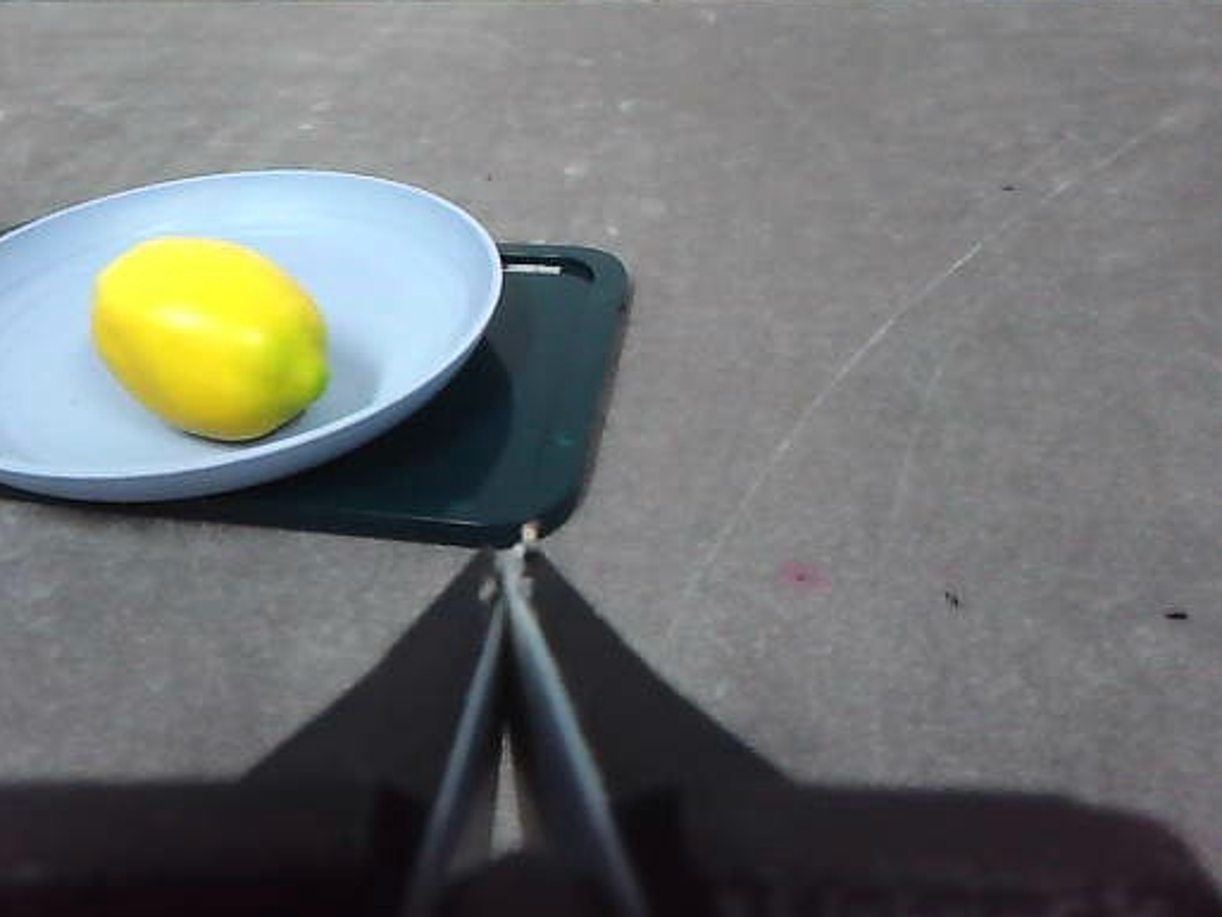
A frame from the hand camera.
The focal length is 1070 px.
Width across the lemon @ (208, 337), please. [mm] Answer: Approx. 72mm.
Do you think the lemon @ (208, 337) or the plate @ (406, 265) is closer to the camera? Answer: The lemon.
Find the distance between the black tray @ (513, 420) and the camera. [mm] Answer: Approx. 340mm.
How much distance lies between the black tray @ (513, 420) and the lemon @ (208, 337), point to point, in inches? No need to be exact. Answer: Approx. 4in.
